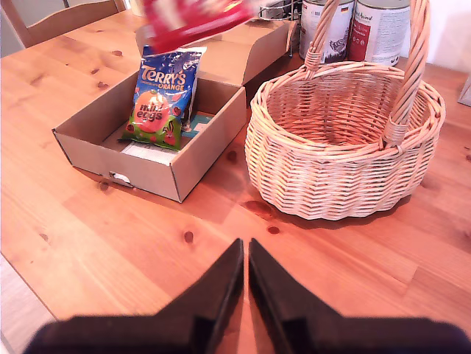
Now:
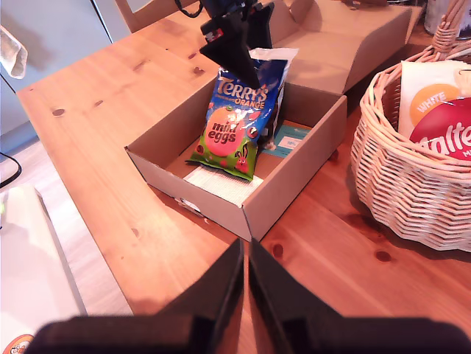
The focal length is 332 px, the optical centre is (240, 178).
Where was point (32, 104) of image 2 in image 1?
out of view
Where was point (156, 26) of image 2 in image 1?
[53, 42]
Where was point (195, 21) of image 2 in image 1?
[97, 38]
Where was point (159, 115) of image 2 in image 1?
hidden
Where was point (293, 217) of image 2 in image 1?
[200, 208]
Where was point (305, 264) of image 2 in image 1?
[212, 244]
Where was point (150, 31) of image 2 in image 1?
[47, 46]
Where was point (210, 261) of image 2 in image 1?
[125, 253]
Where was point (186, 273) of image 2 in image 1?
[102, 267]
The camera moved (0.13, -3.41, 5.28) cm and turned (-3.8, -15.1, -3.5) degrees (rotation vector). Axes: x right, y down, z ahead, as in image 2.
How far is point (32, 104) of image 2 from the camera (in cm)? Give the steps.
In image 1: out of view, so can't triangulate
Depth ≈ 73.2 cm
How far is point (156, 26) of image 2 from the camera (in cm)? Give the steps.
In image 1: (53, 42)
Lens distortion: small
Corrected for the turn = (53, 42) rotated by (3.8, 15.1, 3.5) degrees = (160, 23)
Disparity in x = 160 - 156 = 4 px, too small to triangulate
Depth ≈ 90.1 cm
